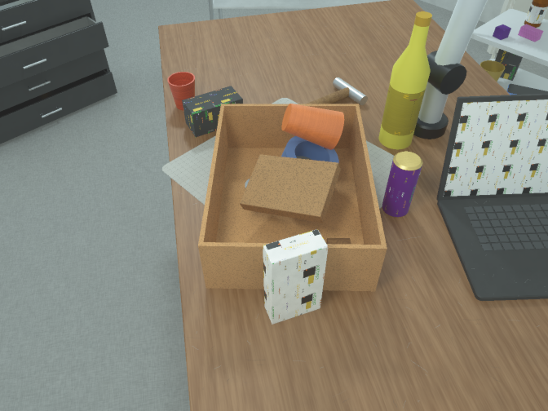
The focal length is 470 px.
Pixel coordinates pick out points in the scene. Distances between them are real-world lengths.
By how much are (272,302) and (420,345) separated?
248mm

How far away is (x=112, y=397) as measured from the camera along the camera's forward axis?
148.9 centimetres

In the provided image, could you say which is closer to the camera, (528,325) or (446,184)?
(528,325)

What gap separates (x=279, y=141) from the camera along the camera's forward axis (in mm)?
1087

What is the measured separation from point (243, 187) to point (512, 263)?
1.762ft

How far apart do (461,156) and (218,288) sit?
526 mm

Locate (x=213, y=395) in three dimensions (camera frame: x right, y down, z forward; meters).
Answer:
(-0.092, 0.286, 0.701)

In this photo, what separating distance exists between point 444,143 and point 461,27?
0.27 meters

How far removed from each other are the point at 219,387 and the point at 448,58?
79.4 centimetres

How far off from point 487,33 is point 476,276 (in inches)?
50.70

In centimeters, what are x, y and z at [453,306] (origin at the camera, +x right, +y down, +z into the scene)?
(30.6, 17.2, 81.1)

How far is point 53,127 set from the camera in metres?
2.50

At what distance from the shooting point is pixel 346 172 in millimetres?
1041

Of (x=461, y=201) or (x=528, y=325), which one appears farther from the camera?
(x=461, y=201)

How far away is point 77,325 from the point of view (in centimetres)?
166.6

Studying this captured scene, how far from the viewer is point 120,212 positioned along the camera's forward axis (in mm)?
2057

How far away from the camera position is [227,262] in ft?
2.55

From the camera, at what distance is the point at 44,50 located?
2215 mm

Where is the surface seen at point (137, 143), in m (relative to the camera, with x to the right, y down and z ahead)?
(-0.710, -0.324, 2.398)

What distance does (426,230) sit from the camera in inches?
36.57
